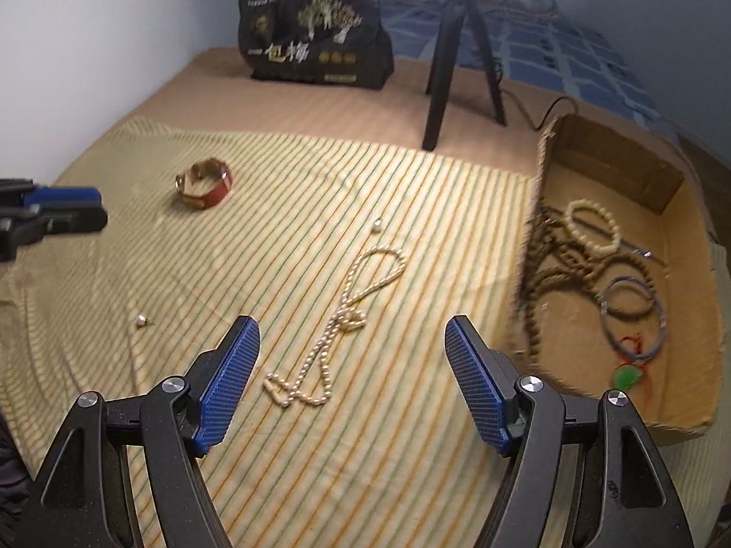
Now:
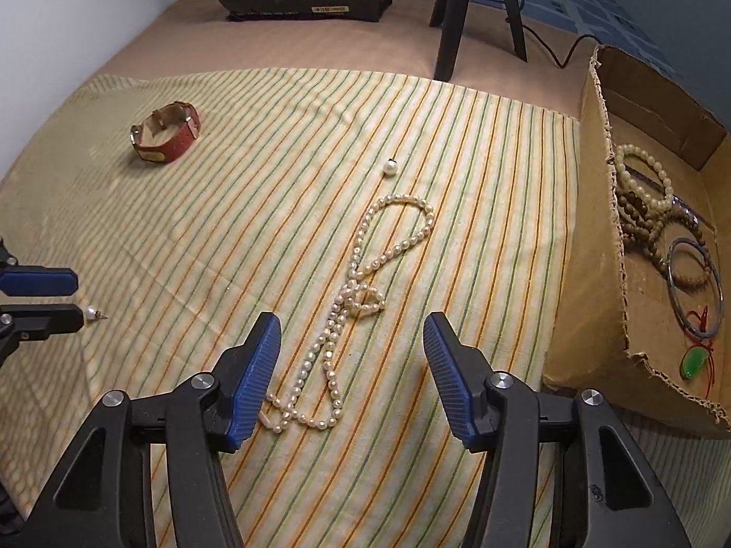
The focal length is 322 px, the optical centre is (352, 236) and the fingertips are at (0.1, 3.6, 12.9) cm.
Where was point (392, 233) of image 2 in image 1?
[374, 273]
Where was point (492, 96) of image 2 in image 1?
[466, 164]
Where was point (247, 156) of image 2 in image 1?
[271, 210]
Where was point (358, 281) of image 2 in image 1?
[348, 305]
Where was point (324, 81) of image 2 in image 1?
[332, 150]
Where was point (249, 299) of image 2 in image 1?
[270, 315]
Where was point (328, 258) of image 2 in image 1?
[328, 288]
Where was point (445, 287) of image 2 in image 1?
[408, 312]
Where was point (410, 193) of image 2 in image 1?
[390, 245]
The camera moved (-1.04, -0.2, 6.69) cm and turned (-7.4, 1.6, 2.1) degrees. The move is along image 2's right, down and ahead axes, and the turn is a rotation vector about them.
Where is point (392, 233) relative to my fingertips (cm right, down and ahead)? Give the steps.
Match in image 1: (374, 273)
Lens distortion: small
Without the rotation = (374, 273) rotated by (7.4, -1.6, -2.1) degrees = (365, 231)
Disparity in x = 365 - 392 = -27 px
Pixels from centre = 365 - 352 = 13 px
Depth = (focal length * move right - pixels from centre * move ahead) / disparity = (322 * (-1.04) - 13 * 6.69) / (-27) = (-334.88 - 86.97) / (-27) = -421.85 / (-27) = 15.6 cm
Right of the camera = (x - centre x) * depth / focal length = (392 - 352) * 15.6 / 322 = 1.9 cm
Down from the camera = (y - centre y) * depth / focal length = (233 - 236) * 15.6 / 322 = -0.1 cm
Offset = (right, down, depth) - fingertips = (1.9, -0.1, 15.6) - (0.1, 3.6, 12.9) = (1.8, -3.7, 2.7) cm
Between the fingers? no
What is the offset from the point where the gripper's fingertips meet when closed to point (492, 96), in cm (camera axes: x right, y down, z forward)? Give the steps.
Match in image 1: (466, 164)
Lens distortion: too large to triangulate
Depth ≈ 21.9 cm
Right of the camera ≈ 11.1 cm
Down from the camera ≈ -11.0 cm
Offset = (right, down, depth) - fingertips = (11.1, -11.0, 21.9) - (0.1, 3.6, 12.9) = (11.0, -14.6, 9.0) cm
Between the fingers? no
